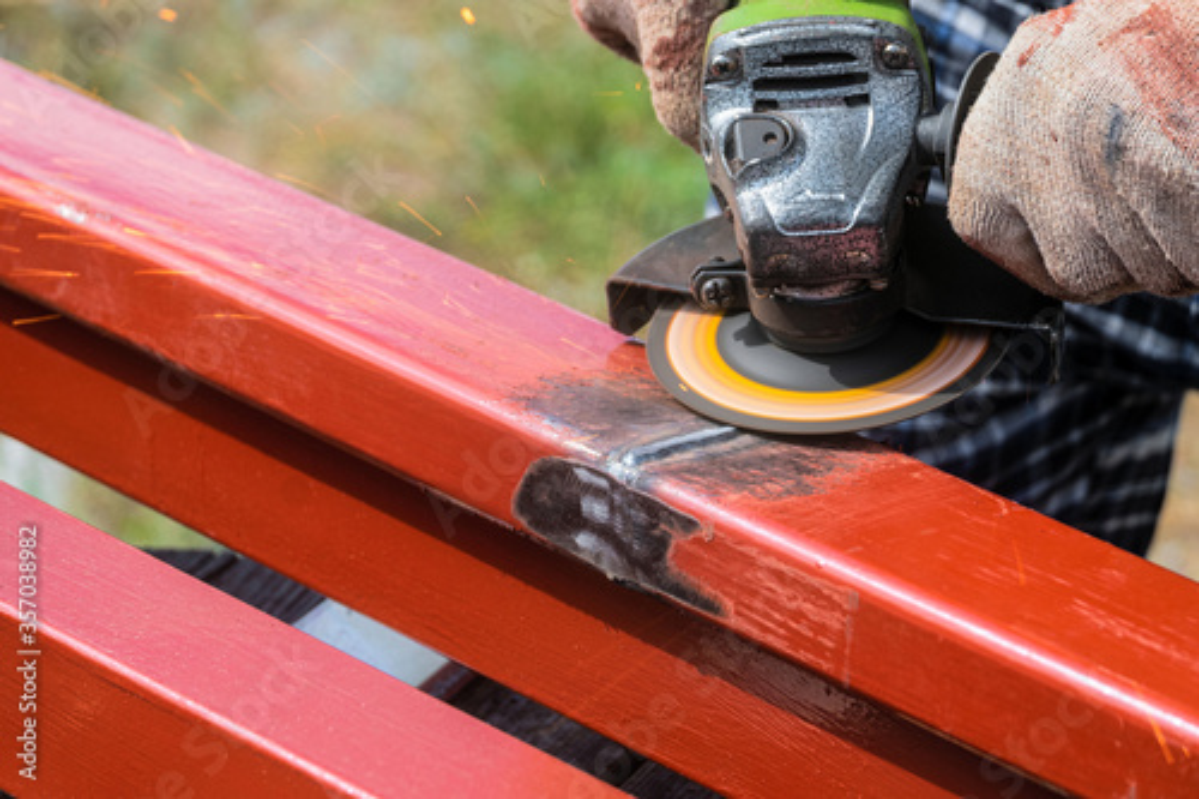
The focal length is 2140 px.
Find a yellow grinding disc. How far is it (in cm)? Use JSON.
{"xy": [811, 380], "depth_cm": 74.2}
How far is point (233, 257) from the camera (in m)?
0.74
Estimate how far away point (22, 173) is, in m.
0.77
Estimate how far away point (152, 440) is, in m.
0.77
